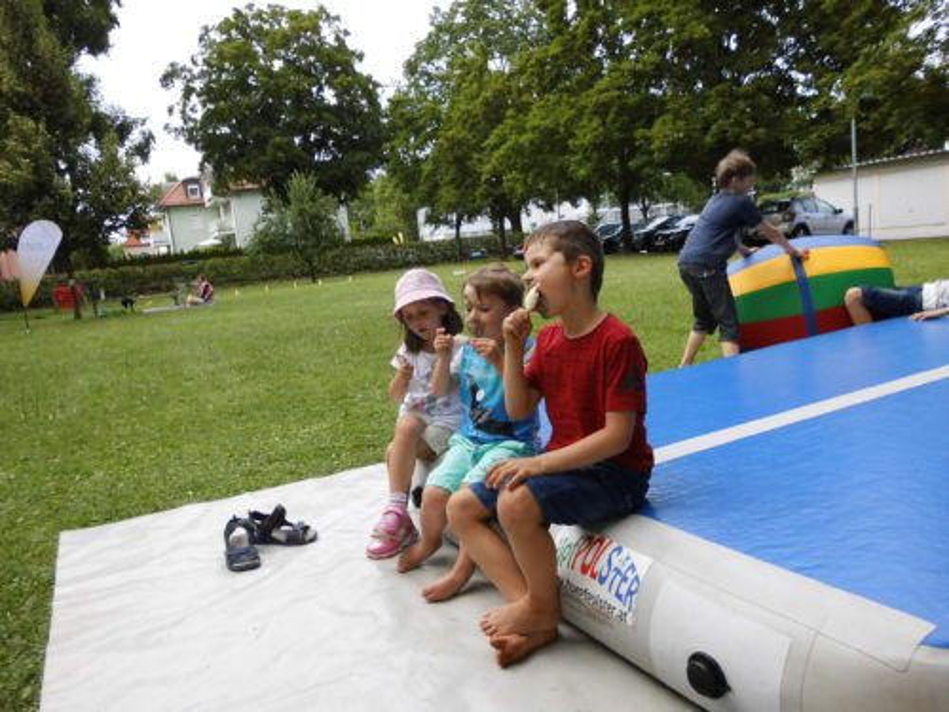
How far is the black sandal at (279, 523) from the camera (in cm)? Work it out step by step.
Edge pixels: (253, 535), (317, 535)
True size ≈ 32.1 cm
Apparent size = 317 - 253 = 64 px
Focal length ≈ 760 px
Depth = focal length × true size / apparent size = 760 × 32.1 / 64 = 381.2 cm
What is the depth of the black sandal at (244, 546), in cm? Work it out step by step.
Edge pixels: (234, 514), (245, 571)
True size ≈ 27.9 cm
Apparent size = √((245 - 234)² + (571 - 514)²) = 58 px
Depth = focal length × true size / apparent size = 760 × 27.9 / 58 = 365.6 cm
